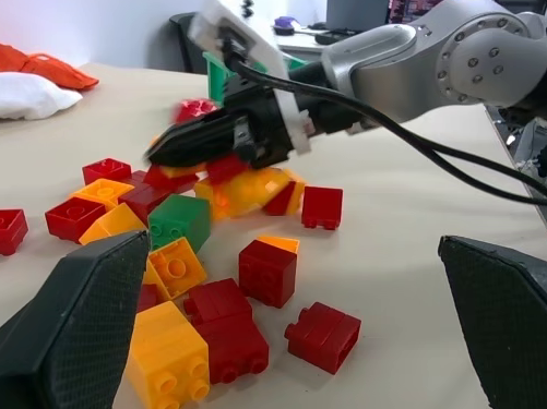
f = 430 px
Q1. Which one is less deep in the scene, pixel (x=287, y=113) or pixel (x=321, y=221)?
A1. pixel (x=287, y=113)

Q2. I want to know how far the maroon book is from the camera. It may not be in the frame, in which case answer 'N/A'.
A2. N/A

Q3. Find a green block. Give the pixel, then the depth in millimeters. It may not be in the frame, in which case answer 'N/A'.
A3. (x=178, y=224), 276 millimeters

